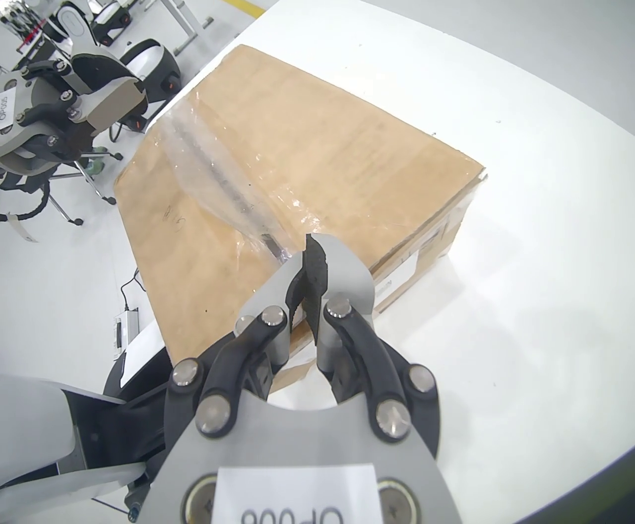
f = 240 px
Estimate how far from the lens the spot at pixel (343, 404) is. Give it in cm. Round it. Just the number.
6

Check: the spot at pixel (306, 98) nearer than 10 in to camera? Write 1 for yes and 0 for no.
1

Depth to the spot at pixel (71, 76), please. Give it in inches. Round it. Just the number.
6

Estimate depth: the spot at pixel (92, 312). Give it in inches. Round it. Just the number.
59

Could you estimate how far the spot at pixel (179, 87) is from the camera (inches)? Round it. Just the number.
72

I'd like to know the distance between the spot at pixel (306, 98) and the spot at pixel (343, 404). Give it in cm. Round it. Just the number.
22

